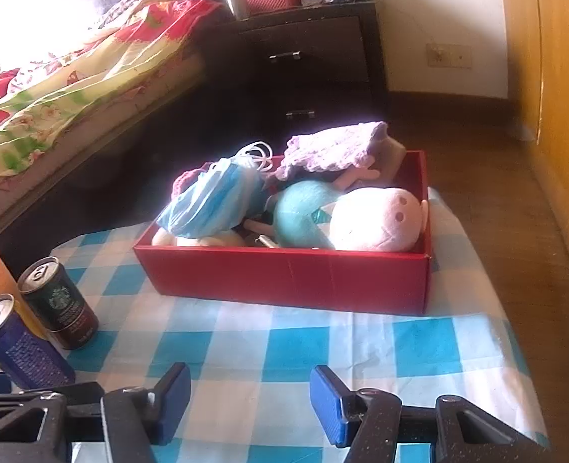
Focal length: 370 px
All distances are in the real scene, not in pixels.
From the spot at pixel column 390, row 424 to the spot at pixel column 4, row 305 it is 32 cm.
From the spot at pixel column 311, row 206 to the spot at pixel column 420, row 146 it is 98 cm.
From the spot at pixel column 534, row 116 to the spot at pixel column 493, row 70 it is 38 cm.
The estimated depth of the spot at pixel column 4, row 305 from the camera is 25 cm.
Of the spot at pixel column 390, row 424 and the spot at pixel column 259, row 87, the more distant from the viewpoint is the spot at pixel column 259, row 87.
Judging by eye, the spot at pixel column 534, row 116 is 88 cm from the camera.
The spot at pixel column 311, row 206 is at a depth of 33 cm.
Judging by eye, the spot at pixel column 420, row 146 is 117 cm from the camera.
